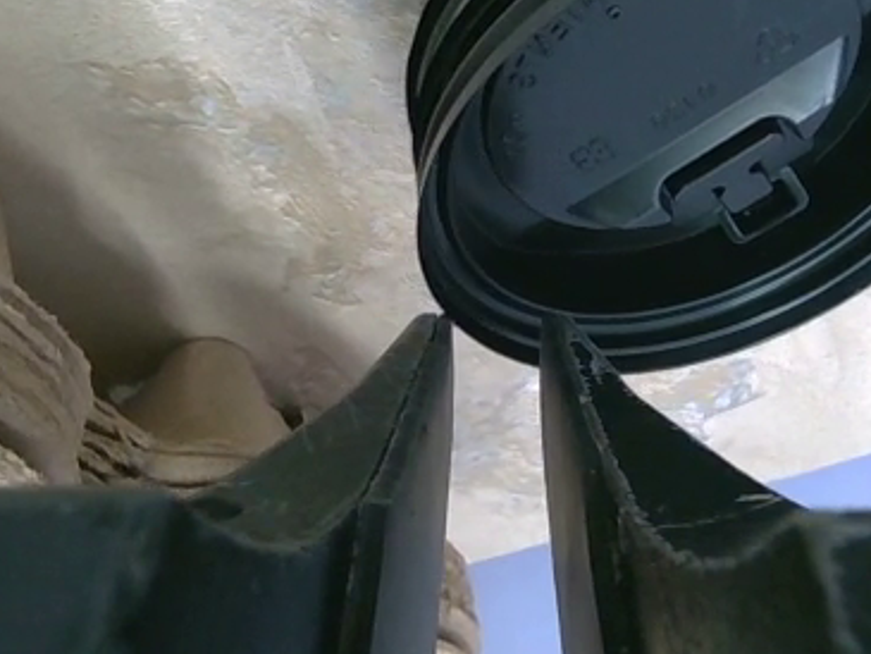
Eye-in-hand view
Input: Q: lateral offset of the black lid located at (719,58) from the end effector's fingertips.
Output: From here, 32 millimeters to the right.
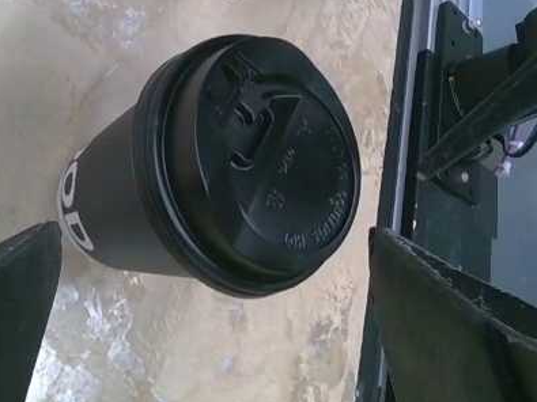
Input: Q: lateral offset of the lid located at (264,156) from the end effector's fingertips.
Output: From here, 16 millimeters to the right.
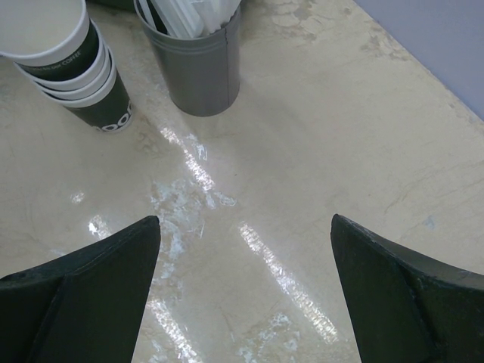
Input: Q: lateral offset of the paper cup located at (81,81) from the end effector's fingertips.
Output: From here, 167 millimeters to the left.
